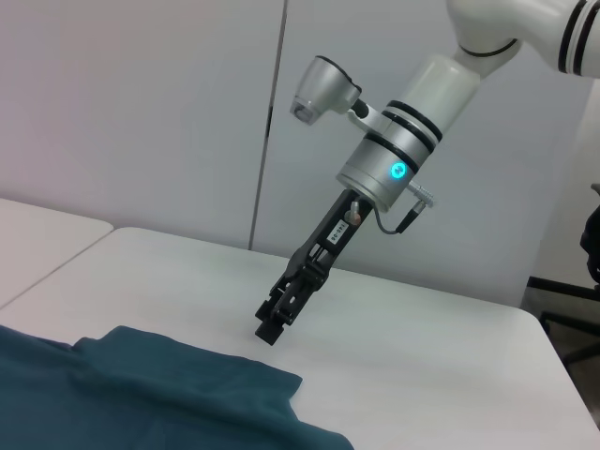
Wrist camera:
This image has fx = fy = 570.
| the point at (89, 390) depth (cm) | 46 |
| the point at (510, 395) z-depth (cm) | 56 |
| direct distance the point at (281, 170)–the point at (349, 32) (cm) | 19 |
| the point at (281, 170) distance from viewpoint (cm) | 76 |
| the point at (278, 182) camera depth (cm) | 77 |
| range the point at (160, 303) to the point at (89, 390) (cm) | 17 |
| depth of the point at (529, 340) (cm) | 67 |
